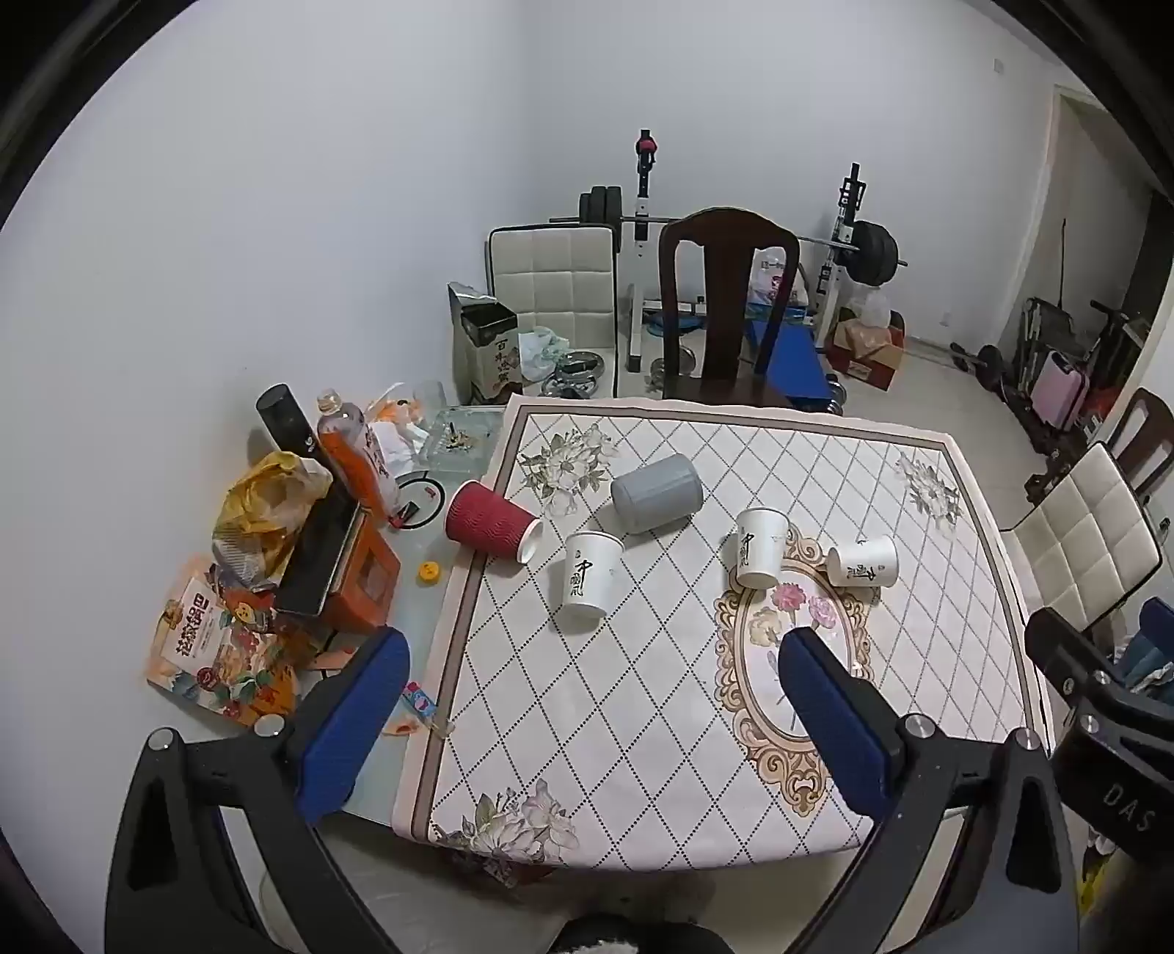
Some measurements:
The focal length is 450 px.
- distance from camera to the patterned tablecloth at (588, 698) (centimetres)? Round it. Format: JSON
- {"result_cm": 48}
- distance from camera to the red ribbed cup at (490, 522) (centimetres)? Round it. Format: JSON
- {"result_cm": 56}
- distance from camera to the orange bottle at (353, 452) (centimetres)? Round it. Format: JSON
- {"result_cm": 54}
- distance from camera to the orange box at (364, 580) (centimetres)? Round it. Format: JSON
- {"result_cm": 50}
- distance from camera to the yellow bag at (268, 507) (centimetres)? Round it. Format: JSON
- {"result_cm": 45}
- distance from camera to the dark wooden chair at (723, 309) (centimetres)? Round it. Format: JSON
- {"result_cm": 123}
